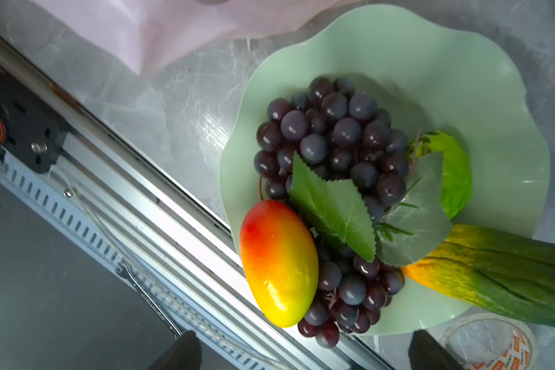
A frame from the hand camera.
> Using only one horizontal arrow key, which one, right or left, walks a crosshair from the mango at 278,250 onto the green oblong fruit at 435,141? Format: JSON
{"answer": "right"}
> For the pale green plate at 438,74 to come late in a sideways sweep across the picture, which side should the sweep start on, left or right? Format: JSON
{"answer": "left"}
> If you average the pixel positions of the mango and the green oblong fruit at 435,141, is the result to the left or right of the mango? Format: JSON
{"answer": "right"}
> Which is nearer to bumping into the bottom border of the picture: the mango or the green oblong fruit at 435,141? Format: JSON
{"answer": "the mango"}
